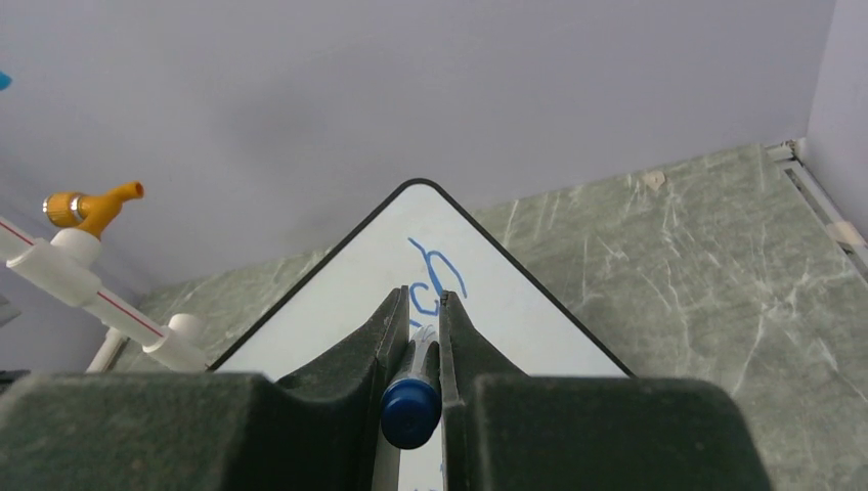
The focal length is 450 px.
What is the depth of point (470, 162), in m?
0.635
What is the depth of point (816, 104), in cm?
52.8
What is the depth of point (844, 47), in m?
0.458
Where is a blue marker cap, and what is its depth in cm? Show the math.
Position in the image: (410, 398)
Edges: (410, 378), (410, 448)
Size in pixels = 448 − 378 = 70 px
True size ≈ 1.2 cm
Depth = focal length × true size ÷ size in pixels = 450 × 1.2 ÷ 70 = 7.7 cm
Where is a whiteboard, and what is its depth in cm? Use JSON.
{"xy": [420, 246], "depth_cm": 39.0}
